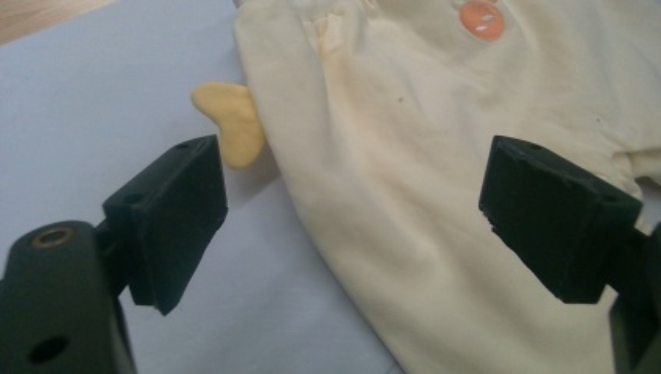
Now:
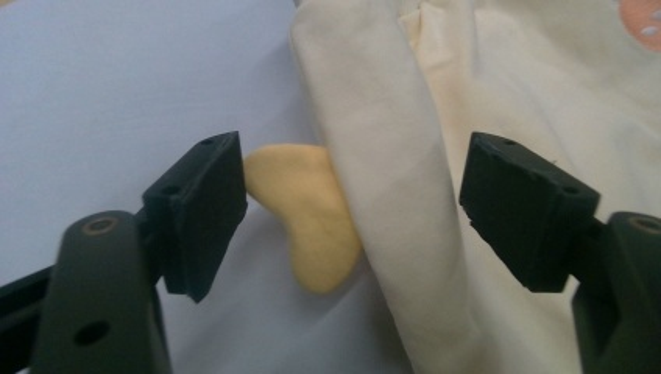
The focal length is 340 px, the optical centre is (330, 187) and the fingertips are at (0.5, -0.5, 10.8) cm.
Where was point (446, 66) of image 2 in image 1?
[339, 49]
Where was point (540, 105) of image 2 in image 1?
[406, 73]
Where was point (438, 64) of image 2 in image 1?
[334, 48]
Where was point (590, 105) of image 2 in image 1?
[443, 74]
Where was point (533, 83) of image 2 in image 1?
[405, 62]
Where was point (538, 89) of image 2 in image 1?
[408, 65]
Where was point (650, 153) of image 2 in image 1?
[481, 102]
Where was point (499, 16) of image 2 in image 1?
[386, 22]
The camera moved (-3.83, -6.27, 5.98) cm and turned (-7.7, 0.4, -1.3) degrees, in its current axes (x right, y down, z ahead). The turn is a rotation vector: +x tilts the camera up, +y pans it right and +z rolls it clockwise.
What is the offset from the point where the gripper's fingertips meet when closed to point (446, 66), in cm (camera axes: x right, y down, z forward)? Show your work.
Same point in image 1: (339, 49)
Lens distortion: small
Corrected for the turn = (339, 49) rotated by (7.7, -0.4, 1.3) degrees = (341, -7)
Shift in x = 341 − 446 = -105 px
Pixels from centre = 341 − 330 = 11 px
Depth = (focal length × move right − pixels from centre × move ahead) ÷ shift = (340 × (-3.83) − 11 × 5.98) ÷ (-105) = (-1302.2 − 65.78) ÷ (-105) = -1367.98 ÷ (-105) = 13.0 cm
Right of the camera = (x − centre x) × depth ÷ focal length = (446 − 330) × 13.0 ÷ 340 = 4.4 cm
Down from the camera = (y − centre y) × depth ÷ focal length = (66 − 187) × 13.0 ÷ 340 = -4.6 cm
From the fingertips = (right, down, depth) − fingertips = (4.4, -4.6, 13.0) − (0.5, -0.5, 10.8) = (3.9, -4.1, 2.2) cm
Between the fingers? no
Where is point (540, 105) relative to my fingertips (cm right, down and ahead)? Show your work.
Same point in image 1: (406, 73)
Lens distortion: small
Corrected for the turn = (406, 73) rotated by (7.7, -0.4, 1.3) degrees = (411, 22)
Shift in x = 411 − 540 = -129 px
Pixels from centre = 411 − 330 = 81 px
Depth = (focal length × move right − pixels from centre × move ahead) ÷ shift = (340 × (-3.83) − 81 × 5.98) ÷ (-129) = (-1302.2 − 484.38) ÷ (-129) = -1786.58 ÷ (-129) = 13.8 cm
Right of the camera = (x − centre x) × depth ÷ focal length = (540 − 330) × 13.8 ÷ 340 = 8.5 cm
Down from the camera = (y − centre y) × depth ÷ focal length = (105 − 187) × 13.8 ÷ 340 = -3.3 cm
From the fingertips = (right, down, depth) − fingertips = (8.5, -3.3, 13.8) − (0.5, -0.5, 10.8) = (8.0, -2.8, 3.0) cm
Between the fingers? no
